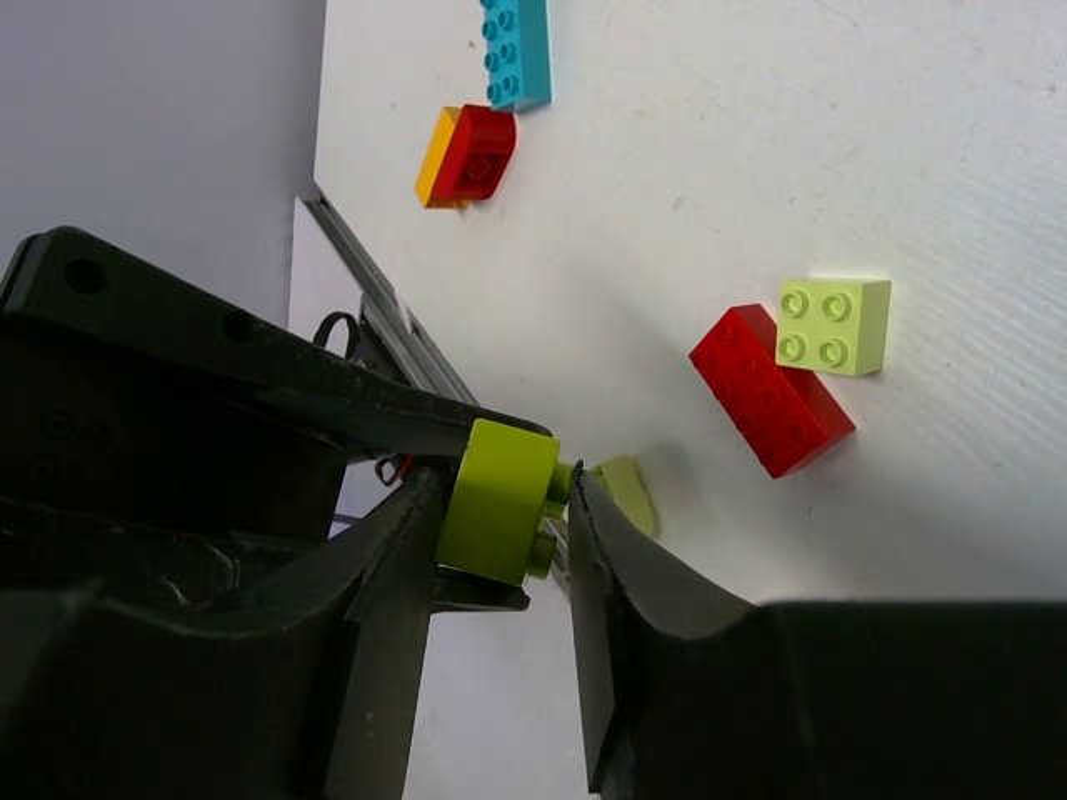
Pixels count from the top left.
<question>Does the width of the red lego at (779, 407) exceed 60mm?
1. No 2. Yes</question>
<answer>1</answer>
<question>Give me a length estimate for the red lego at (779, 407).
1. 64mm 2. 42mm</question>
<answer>1</answer>
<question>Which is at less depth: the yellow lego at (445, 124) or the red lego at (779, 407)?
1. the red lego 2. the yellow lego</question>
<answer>1</answer>
